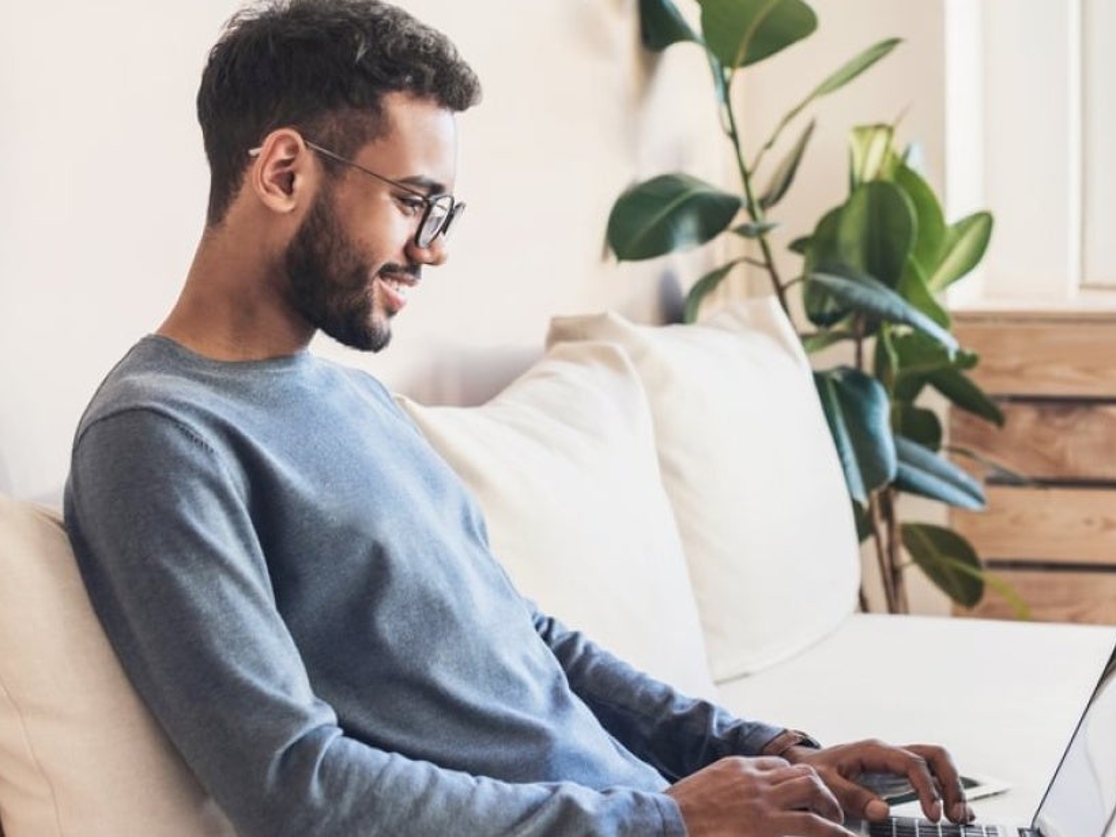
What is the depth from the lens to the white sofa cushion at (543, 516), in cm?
190.5
